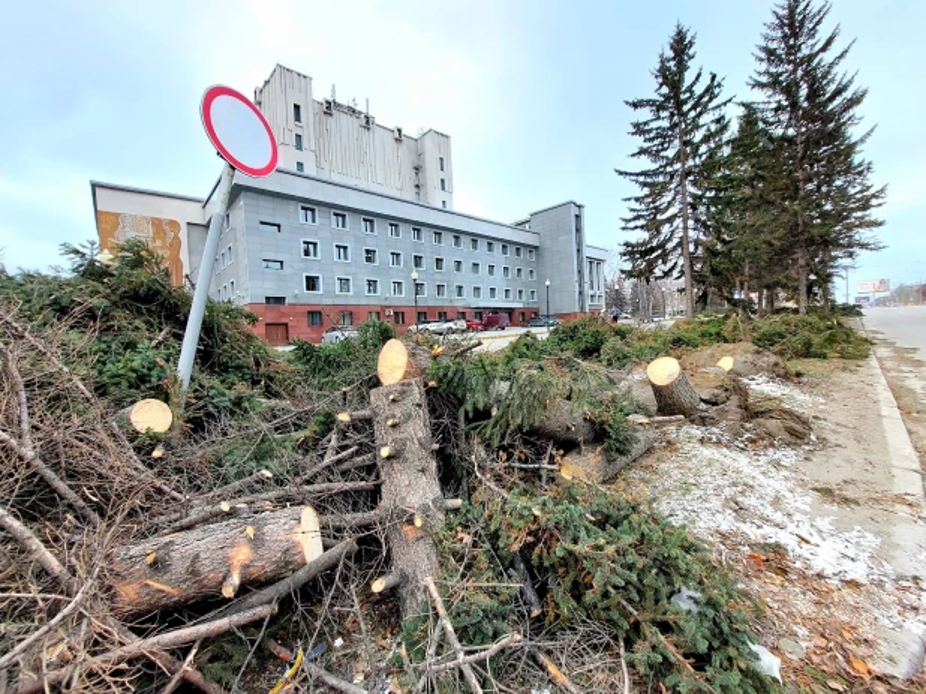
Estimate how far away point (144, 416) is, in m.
2.89
